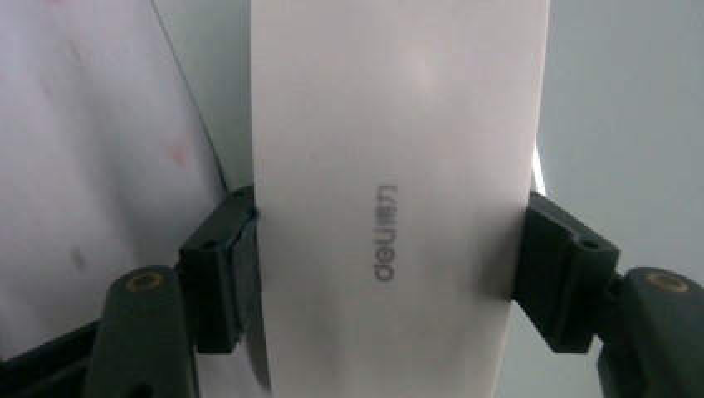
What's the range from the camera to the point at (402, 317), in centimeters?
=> 9.1
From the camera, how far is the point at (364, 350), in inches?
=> 3.7
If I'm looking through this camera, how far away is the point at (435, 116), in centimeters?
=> 8.1
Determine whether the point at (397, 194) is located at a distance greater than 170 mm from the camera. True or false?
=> False.
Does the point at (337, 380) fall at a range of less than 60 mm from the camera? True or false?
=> False.
